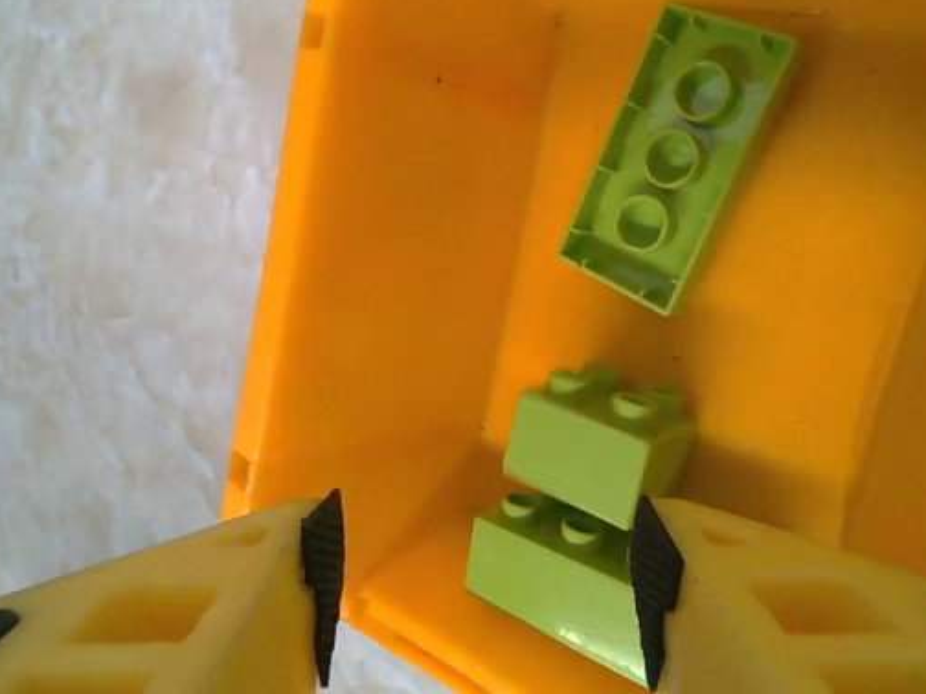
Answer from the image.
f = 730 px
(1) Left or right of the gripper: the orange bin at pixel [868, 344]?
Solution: right
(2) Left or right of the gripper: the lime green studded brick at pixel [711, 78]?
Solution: right
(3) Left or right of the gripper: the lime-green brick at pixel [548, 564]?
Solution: right
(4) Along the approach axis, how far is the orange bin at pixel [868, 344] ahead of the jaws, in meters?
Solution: 0.059 meters
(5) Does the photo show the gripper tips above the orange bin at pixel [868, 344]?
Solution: no
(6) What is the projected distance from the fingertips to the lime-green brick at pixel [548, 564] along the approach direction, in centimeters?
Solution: 4.3 centimeters
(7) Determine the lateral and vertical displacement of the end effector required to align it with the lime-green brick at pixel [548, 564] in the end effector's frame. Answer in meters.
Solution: right 0.014 meters; down 0.055 meters
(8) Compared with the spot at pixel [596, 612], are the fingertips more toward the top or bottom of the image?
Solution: top
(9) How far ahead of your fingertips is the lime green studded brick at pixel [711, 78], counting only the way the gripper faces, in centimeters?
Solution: 8.3 centimeters
